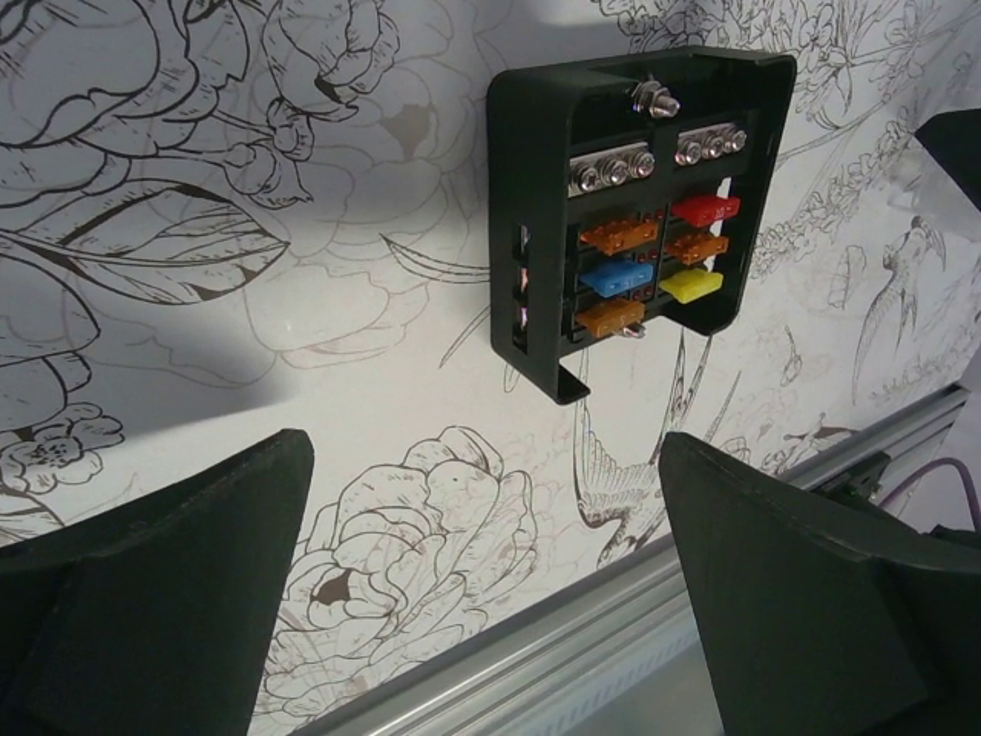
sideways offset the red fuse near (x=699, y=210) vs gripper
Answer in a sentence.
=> The side-to-side move that centers the gripper on the red fuse near (x=699, y=210) is 6.7cm right.
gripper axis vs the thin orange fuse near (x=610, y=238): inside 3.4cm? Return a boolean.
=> False
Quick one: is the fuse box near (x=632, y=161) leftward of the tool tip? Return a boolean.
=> False
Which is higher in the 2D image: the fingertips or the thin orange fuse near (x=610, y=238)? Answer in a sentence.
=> The thin orange fuse near (x=610, y=238) is higher in the 2D image.
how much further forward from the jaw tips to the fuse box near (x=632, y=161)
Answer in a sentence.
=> Measured along the approach axis, the fingertips are short of the fuse box near (x=632, y=161) by 6.1cm.
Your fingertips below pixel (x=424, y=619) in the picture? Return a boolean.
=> False.
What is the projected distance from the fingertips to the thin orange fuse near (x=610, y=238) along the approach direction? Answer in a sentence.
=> The gripper's remaining advance to be level with the thin orange fuse near (x=610, y=238) is 4.6cm.
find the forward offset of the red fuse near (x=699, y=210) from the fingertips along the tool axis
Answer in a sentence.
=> The gripper's remaining advance to be level with the red fuse near (x=699, y=210) is 6.6cm.
